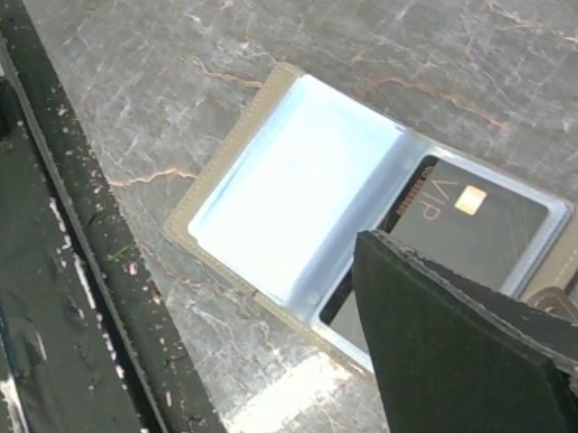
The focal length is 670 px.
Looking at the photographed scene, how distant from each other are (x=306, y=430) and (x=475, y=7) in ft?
0.679

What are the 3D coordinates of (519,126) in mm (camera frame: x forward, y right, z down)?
(303, 95, -38)

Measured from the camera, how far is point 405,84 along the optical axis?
0.328m

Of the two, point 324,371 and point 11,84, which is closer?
point 324,371

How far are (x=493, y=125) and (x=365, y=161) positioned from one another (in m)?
0.055

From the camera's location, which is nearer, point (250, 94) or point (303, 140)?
point (303, 140)

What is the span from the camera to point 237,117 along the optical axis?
0.359 m

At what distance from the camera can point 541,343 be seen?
0.091 metres

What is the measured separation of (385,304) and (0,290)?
305 millimetres

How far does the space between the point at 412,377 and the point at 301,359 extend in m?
0.181

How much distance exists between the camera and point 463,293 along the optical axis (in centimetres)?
11.2

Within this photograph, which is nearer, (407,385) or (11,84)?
(407,385)

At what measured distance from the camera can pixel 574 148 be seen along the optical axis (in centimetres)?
29.1

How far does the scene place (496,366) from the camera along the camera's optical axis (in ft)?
0.309

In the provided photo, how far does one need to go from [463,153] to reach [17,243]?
0.824ft

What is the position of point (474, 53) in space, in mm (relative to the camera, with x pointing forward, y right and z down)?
(322, 83, -75)

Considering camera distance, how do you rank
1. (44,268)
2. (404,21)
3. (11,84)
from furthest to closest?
(11,84), (44,268), (404,21)

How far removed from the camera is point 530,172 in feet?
0.967

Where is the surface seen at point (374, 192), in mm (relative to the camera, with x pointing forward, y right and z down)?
(303, 35, -11)

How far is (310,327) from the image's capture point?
0.299 meters

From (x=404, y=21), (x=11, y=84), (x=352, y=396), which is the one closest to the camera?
(x=352, y=396)

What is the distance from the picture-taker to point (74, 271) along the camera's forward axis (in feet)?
1.189

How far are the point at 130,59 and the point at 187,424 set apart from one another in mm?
220
